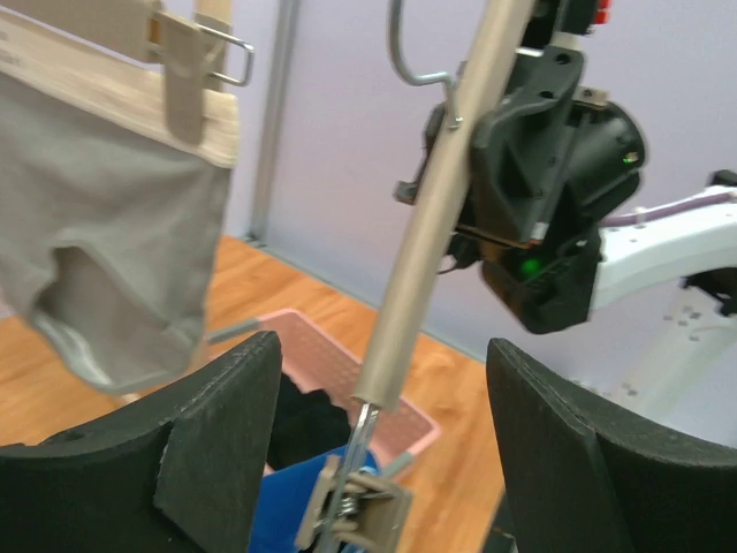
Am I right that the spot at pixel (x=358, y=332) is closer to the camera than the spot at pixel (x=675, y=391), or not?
No.

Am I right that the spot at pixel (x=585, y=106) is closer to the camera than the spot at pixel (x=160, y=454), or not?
No.

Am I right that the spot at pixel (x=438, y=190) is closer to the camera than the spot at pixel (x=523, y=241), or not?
Yes.

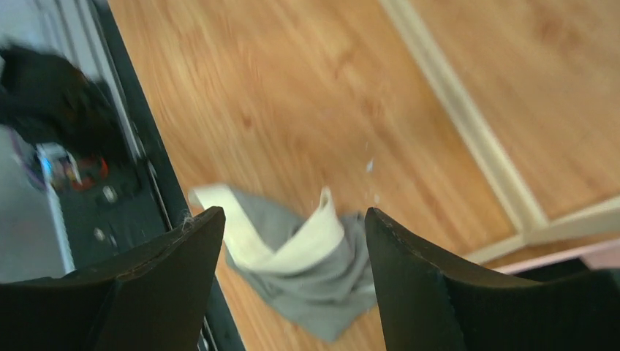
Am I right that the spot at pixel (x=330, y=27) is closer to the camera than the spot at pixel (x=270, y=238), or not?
No.

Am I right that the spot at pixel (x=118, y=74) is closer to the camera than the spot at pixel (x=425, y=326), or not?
No.

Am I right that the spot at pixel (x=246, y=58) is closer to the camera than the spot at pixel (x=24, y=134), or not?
No.

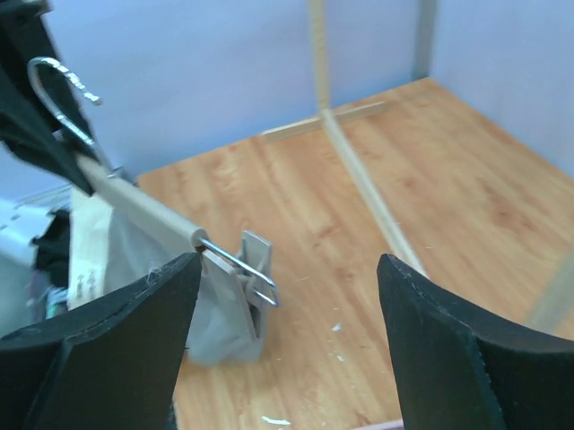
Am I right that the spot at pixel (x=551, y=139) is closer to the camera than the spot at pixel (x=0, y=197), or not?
Yes.

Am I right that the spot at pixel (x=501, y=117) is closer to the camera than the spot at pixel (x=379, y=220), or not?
No.

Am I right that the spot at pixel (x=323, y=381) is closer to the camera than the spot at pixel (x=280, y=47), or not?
Yes.

